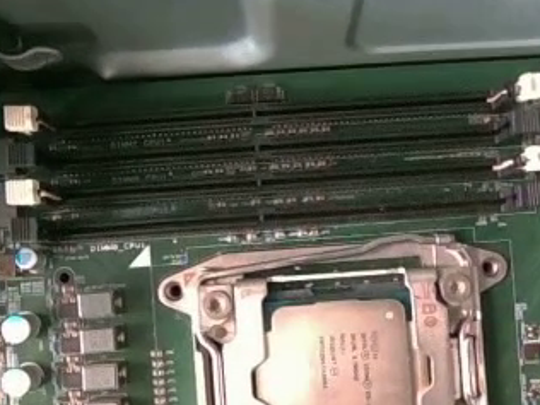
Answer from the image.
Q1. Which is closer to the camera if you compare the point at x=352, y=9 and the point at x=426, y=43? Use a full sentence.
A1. Of the point at x=352, y=9 and the point at x=426, y=43, the lower depth value goes to the point at x=352, y=9.

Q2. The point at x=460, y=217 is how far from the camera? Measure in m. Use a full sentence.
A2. Relative to the camera, the point at x=460, y=217 sits at a depth of 0.200m.

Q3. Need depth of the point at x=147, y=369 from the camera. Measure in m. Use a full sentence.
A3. From the viewpoint of this photo, the point at x=147, y=369 is 0.197m away.

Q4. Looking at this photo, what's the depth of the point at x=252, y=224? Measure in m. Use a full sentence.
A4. The point at x=252, y=224 has a depth from the camera of 0.197m.

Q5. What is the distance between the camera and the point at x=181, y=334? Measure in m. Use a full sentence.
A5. The image puts the point at x=181, y=334 at a depth of 0.198m.

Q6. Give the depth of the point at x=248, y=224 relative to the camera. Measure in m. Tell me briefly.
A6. The point at x=248, y=224 sits 0.197m from the camera.

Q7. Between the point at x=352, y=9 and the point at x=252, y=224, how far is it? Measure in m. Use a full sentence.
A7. The vector from the point at x=252, y=224 to the point at x=352, y=9 has a length of 0.065m.

